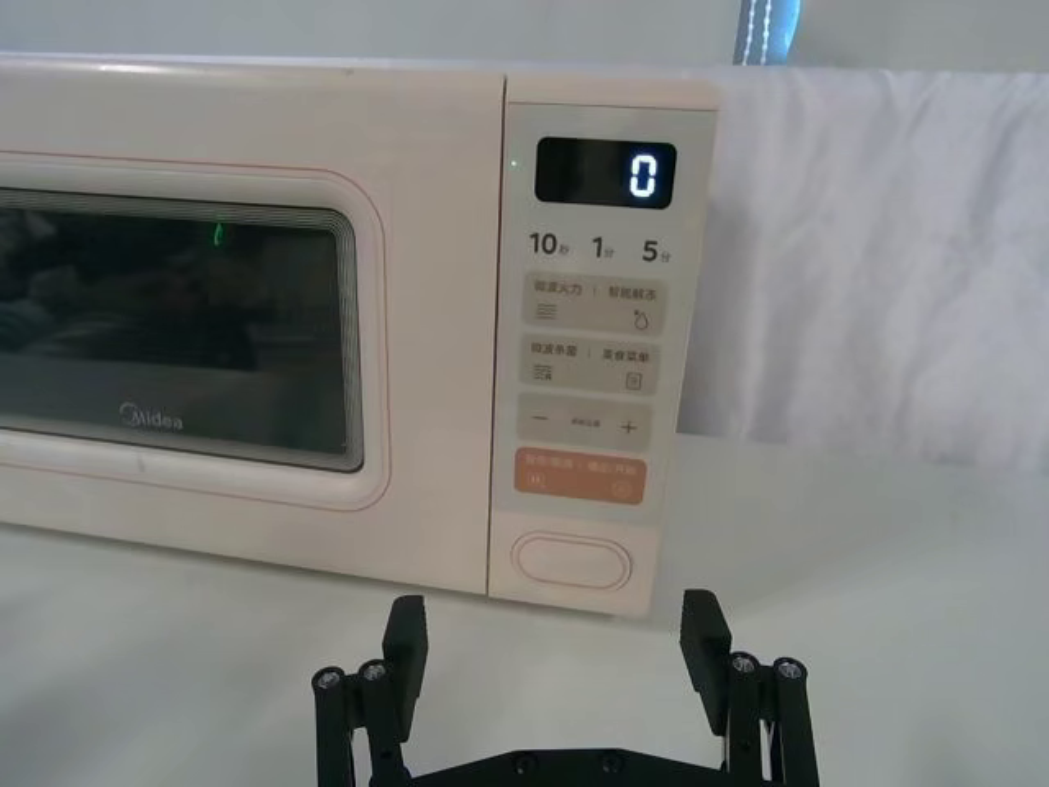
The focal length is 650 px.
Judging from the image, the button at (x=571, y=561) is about 5.7cm long.
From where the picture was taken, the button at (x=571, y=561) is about 30.3cm away.
